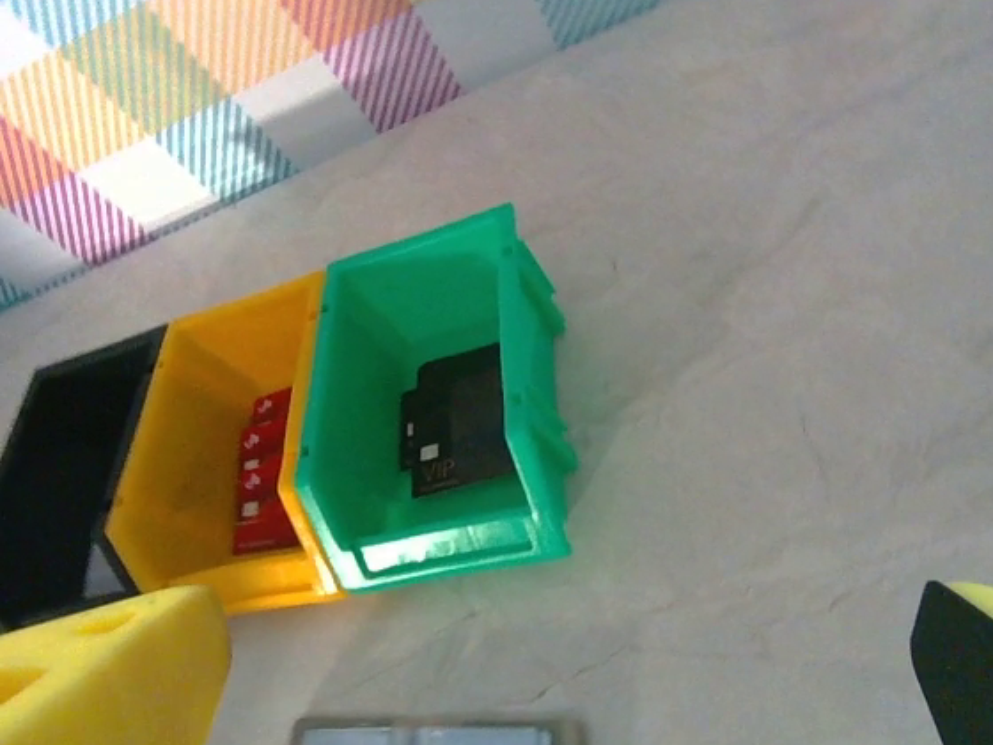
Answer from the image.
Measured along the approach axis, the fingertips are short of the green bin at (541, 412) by 21.3 centimetres.
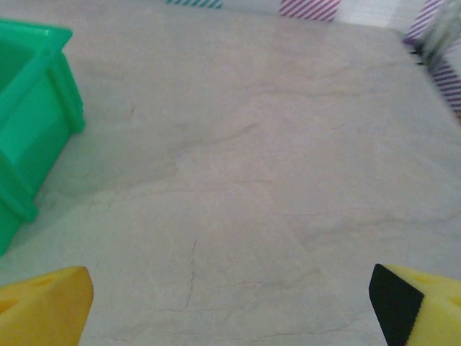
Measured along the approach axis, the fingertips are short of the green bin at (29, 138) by 11.1 centimetres.
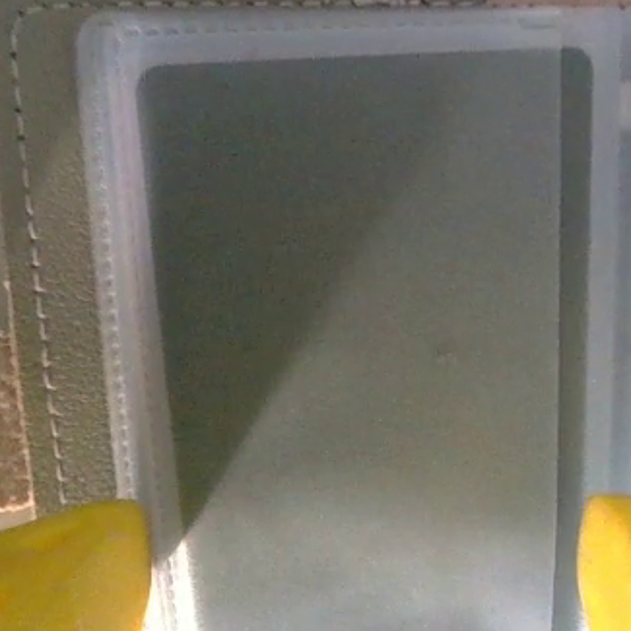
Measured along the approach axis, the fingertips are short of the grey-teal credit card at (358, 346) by 1.1 centimetres.
